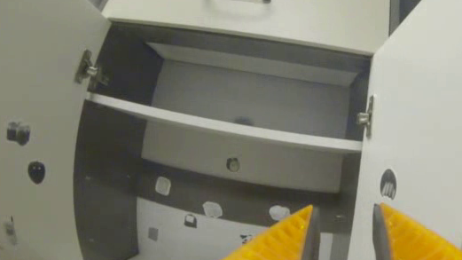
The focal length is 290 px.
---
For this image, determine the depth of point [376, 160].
~29.7 cm
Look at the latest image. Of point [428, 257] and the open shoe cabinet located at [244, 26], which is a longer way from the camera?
The open shoe cabinet located at [244, 26]
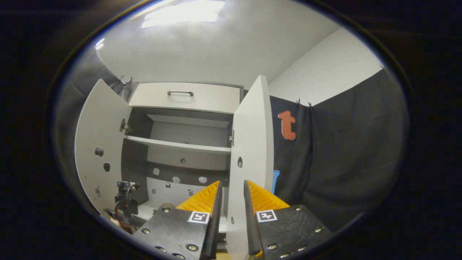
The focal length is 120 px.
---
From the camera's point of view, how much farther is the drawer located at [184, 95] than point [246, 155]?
~17.5 cm
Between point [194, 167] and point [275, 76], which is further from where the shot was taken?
Point [275, 76]
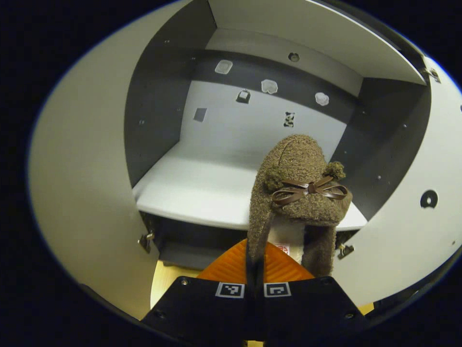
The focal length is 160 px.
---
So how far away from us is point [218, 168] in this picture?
~32.6 cm
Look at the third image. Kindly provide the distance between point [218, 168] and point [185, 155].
~9.4 cm
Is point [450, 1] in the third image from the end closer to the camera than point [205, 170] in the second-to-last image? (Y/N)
Y
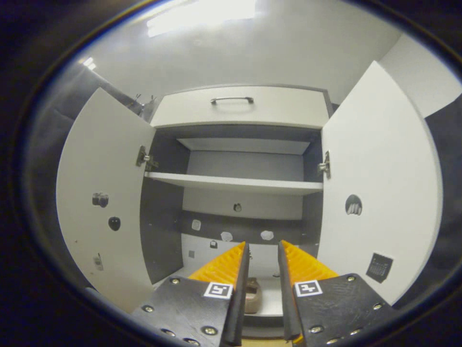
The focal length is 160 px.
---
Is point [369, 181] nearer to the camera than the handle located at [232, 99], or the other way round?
Point [369, 181]
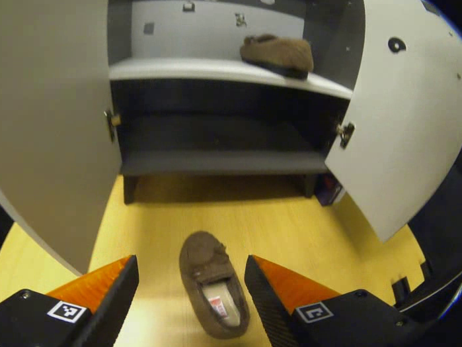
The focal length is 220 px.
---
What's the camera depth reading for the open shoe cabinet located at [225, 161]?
~40.6 cm
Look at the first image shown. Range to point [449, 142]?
~14.1 cm
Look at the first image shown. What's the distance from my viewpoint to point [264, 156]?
~66.4 cm
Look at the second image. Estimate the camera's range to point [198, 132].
~66.1 cm
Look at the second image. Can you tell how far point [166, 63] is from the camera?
~157.8 cm
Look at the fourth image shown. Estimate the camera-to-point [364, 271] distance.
~9.8 cm
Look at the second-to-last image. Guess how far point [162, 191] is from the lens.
~49.0 cm
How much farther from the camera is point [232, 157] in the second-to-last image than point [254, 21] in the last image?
20.8 cm
